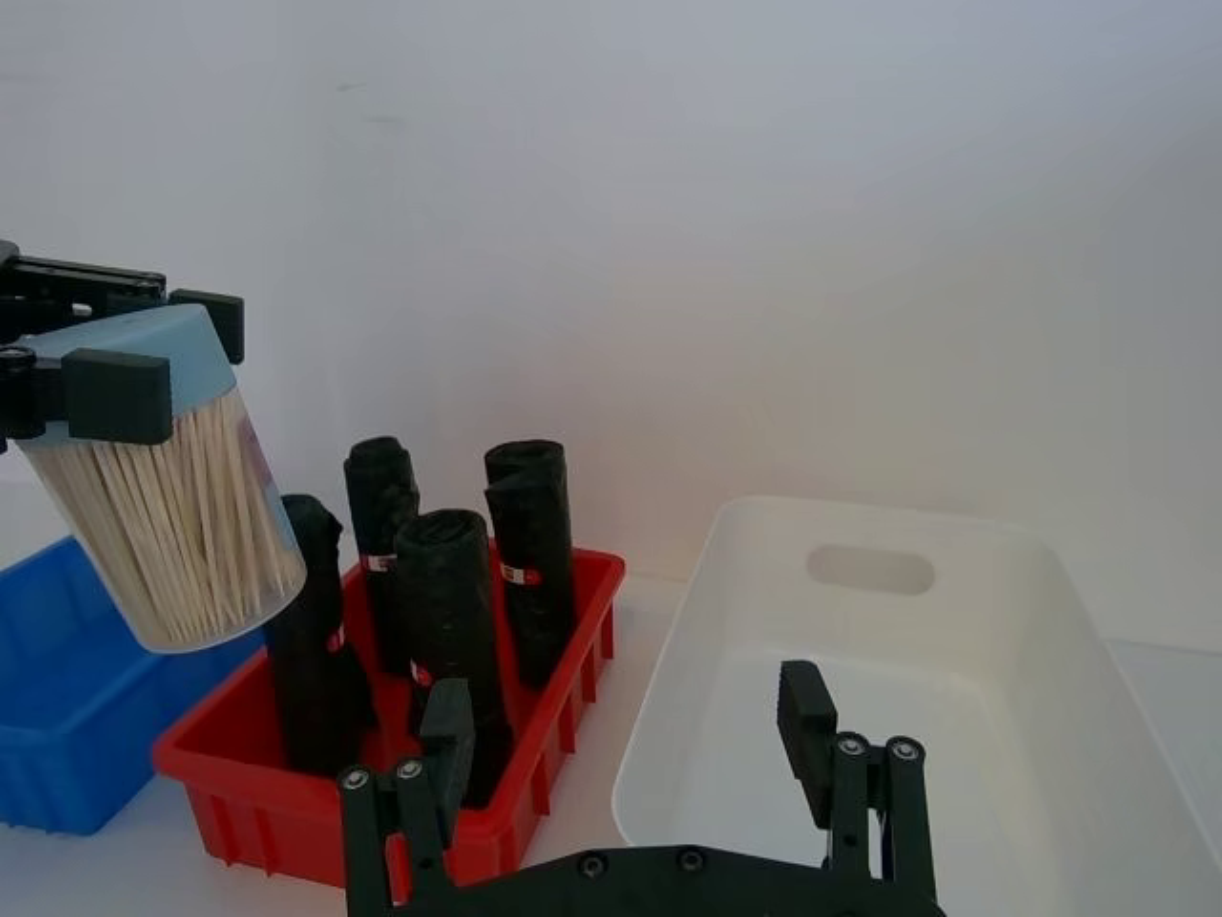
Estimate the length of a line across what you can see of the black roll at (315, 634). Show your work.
Real size ≈ 3.8 cm
Edge pixels: (266, 644), (343, 630)
Size in pixels = √((343 − 266)² + (644 − 630)²) = 78 px
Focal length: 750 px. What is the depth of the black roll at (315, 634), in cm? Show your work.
Depth = focal length × real size / size in pixels = 750 × 3.8 / 78 = 36.5 cm
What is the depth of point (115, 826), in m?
0.393
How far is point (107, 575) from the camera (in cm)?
18.0
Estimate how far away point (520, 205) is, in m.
0.533
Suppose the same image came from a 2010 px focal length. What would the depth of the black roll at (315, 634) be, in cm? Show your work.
Depth = focal length × real size / size in pixels = 2010 × 3.8 / 78 = 97.9 cm
